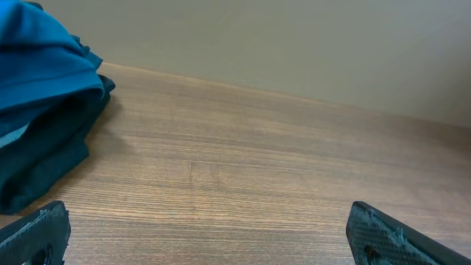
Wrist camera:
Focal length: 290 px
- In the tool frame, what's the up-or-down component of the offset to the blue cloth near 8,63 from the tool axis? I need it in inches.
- 0.1 in up
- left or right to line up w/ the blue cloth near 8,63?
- Left
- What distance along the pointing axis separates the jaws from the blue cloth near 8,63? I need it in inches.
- 6.7 in
